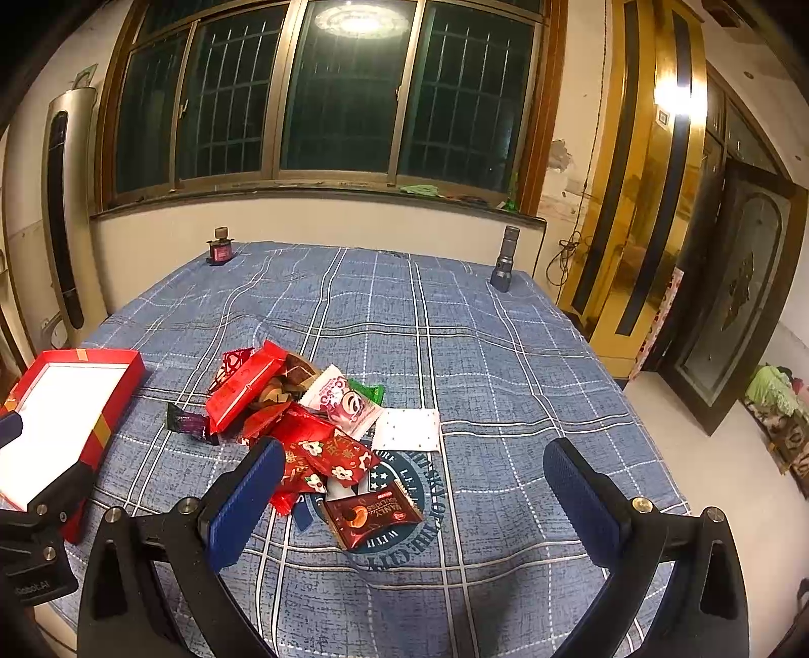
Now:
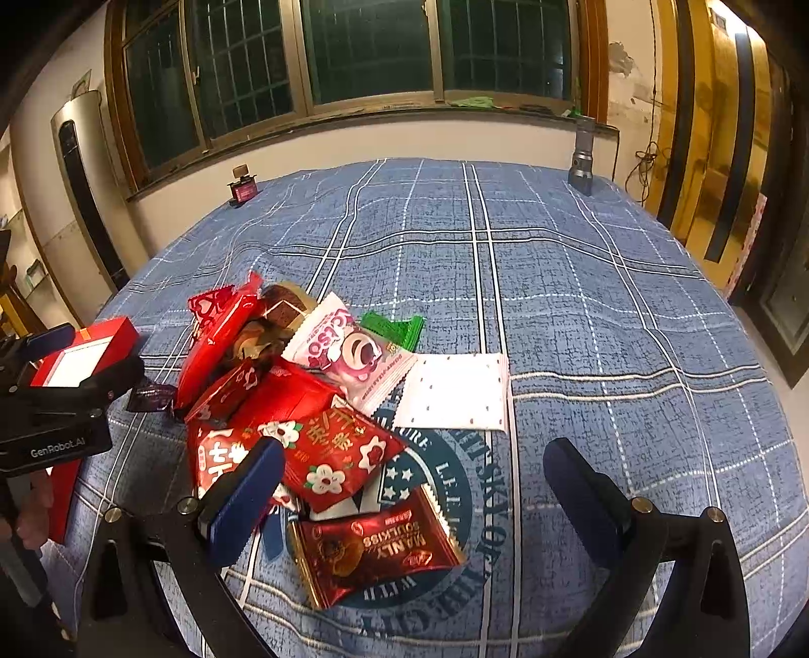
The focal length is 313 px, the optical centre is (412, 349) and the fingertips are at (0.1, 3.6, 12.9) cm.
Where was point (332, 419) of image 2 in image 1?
[340, 442]
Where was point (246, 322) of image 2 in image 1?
[271, 377]
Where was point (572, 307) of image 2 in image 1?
[480, 382]
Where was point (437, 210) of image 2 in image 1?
[391, 308]
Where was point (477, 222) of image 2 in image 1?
[419, 320]
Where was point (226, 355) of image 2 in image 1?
[255, 398]
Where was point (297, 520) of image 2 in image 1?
[322, 500]
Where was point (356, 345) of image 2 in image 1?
[351, 399]
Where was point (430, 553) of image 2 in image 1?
[405, 514]
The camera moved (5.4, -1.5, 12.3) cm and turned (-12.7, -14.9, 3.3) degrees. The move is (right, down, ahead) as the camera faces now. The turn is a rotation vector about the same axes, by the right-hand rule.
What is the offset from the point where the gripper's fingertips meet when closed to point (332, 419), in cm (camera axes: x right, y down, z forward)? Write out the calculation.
In image 1: (340, 442)
Lens distortion: small
With the camera's turn undone = (340, 442) rotated by (12.7, 14.9, -3.3) degrees = (427, 370)
Shift in x = 427 - 332 = 95 px
Pixels from centre = 427 - 412 = 15 px
Depth = (focal length * move right - pixels from centre * move ahead) / shift = (313 * 5.4 - 15 * 12.3) / 95 = (1690.2 - 184.5) / 95 = 1505.7 / 95 = 15.8 cm
Right of the camera: about -4.2 cm
Down from the camera: about 3.8 cm
Offset = (right, down, depth) - fingertips = (-4.2, 3.8, 15.8) - (0.1, 3.6, 12.9) = (-4.3, 0.2, 2.9) cm
Between the fingers? no
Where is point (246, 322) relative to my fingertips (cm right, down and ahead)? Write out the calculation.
In image 1: (271, 377)
Lens distortion: noticeable, but triangulation still works here
With the camera's turn undone = (271, 377) rotated by (12.7, 14.9, -3.3) degrees = (360, 313)
Shift in x = 360 - 246 = 114 px
Pixels from centre = 360 - 412 = -52 px
Depth = (focal length * move right - pixels from centre * move ahead) / shift = (313 * 5.4 - (-52) * 12.3) / 114 = (1690.2 - (-639.6)) / 114 = 2329.8 / 114 = 20.4 cm
Right of the camera: about -12.1 cm
Down from the camera: about -1.9 cm
Offset = (right, down, depth) - fingertips = (-12.1, -1.9, 20.4) - (0.1, 3.6, 12.9) = (-12.2, -5.5, 7.5) cm
Between the fingers? no
